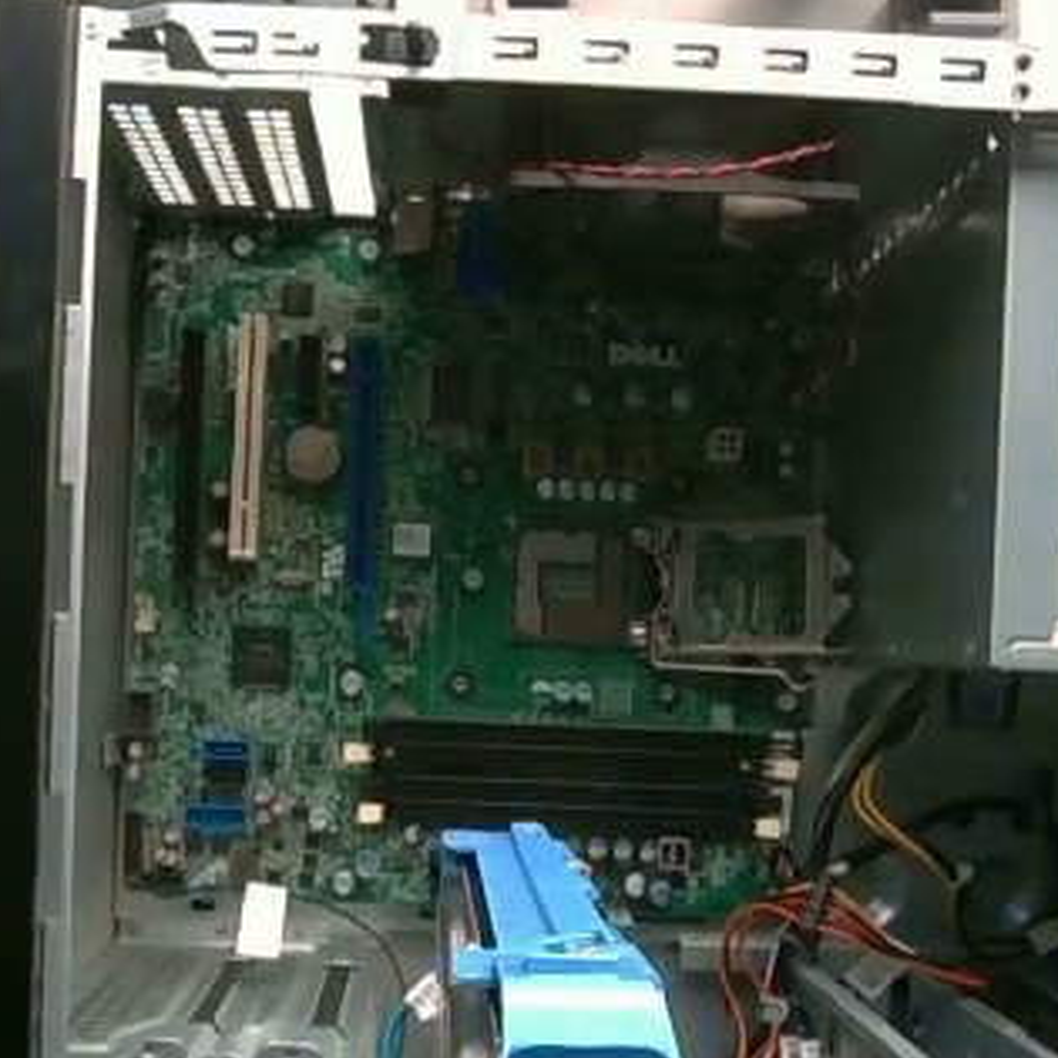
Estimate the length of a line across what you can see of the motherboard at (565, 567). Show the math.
True size ≈ 24.4 cm
Edge pixels: (135, 547), (829, 580)
Size in pixels = √((829 - 135)² + (580 - 547)²) = 695 px
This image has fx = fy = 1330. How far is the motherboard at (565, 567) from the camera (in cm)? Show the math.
Depth = focal length · true size / size in pixels = 1330 · 24.4 / 695 = 46.7 cm
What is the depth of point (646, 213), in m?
0.366
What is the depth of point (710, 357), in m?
0.477
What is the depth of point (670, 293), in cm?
47.6
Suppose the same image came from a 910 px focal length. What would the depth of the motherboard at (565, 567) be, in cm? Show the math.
Depth = focal length · true size / size in pixels = 910 · 24.4 / 695 = 31.9 cm
